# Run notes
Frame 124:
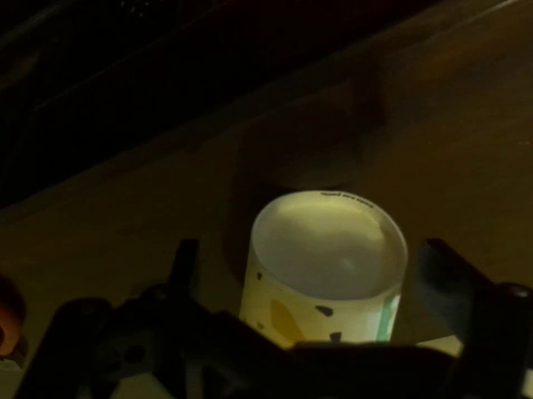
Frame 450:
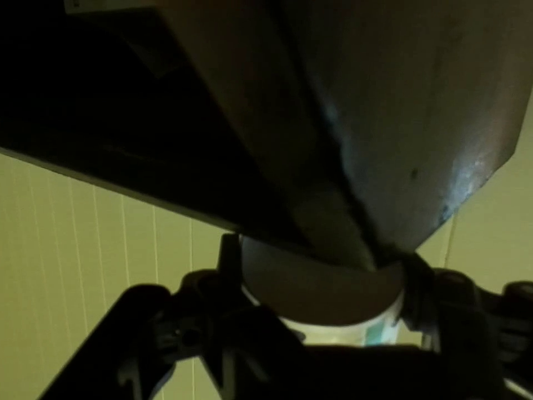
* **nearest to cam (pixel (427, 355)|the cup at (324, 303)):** pixel (427, 355)
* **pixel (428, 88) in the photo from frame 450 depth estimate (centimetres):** 9.4
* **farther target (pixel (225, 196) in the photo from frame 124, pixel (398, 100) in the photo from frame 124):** pixel (225, 196) in the photo from frame 124
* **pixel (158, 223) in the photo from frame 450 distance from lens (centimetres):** 62.9
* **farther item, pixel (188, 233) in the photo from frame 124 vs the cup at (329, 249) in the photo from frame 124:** pixel (188, 233) in the photo from frame 124
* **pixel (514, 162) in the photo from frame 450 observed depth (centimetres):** 32.7
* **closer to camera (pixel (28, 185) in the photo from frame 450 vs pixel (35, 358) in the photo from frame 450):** pixel (28, 185) in the photo from frame 450
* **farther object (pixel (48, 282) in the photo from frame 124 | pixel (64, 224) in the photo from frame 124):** pixel (48, 282) in the photo from frame 124
